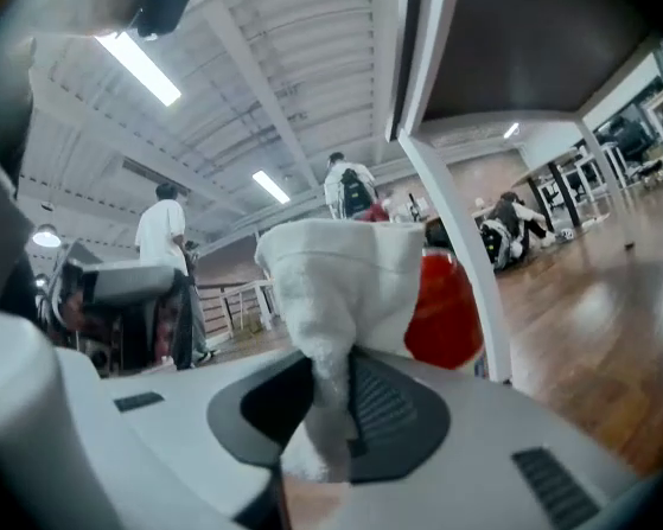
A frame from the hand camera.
How far is the point at [209, 185] away from the point at [291, 165] in metres?
1.74 meters.
How far is the point at [255, 126] away from the point at [292, 108] in metres?
0.64 meters.
How far is the point at [380, 128] away from the point at [240, 147] in metres?
2.55 meters.
Let me know the depth of the point at [255, 126]. Give it in metres.
2.23 meters.
Quick one: the point at [209, 185] or the point at [292, 108], which is farther out from the camera?
The point at [209, 185].
